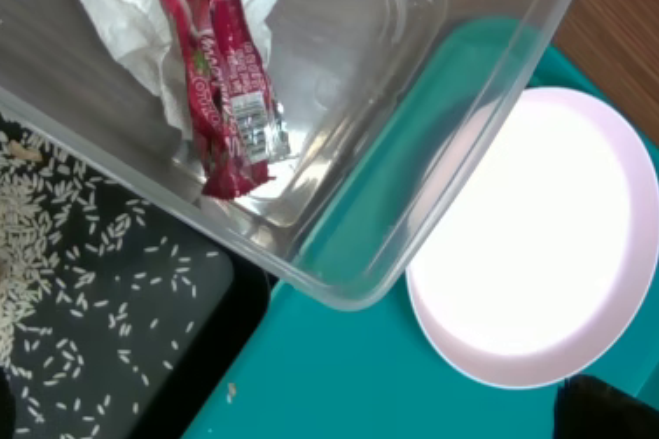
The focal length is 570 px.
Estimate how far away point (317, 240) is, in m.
0.310
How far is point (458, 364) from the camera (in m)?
0.341
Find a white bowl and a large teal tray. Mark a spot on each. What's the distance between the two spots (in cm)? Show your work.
White bowl: at (532, 266), depth ≈ 36.8 cm
Large teal tray: at (357, 427), depth ≈ 34.8 cm
Gap in the image plane ≈ 15.1 cm
Depth gap = 36.8 - 34.8 = 2.0 cm
Straight-line distance = √(gap in the image plane² + depth gap²) = √(15.1² + 2.0²) = 15.2 cm
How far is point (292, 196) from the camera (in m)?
0.314
